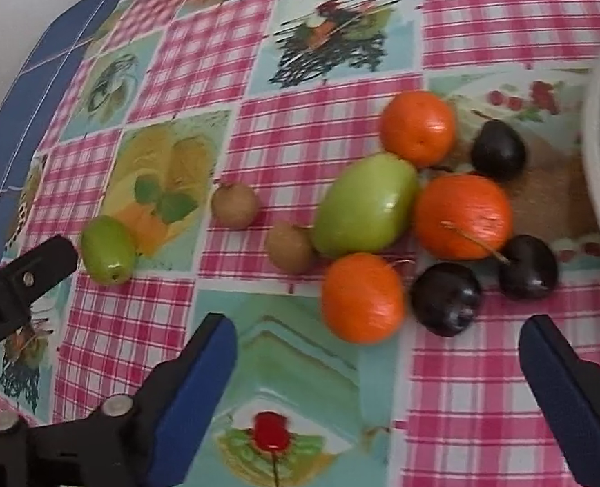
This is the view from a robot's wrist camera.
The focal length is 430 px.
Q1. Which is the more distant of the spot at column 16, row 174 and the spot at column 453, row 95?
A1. The spot at column 16, row 174

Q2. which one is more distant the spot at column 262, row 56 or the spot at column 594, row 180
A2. The spot at column 262, row 56

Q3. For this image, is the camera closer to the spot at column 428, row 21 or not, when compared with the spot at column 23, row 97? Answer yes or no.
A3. Yes

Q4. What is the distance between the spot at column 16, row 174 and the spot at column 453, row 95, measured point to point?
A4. 47.9 cm

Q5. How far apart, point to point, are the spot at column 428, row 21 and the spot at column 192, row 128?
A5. 17.8 cm

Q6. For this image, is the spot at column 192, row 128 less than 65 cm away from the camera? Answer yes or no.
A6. Yes

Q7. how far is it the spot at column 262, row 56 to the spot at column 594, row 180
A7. 24.0 cm

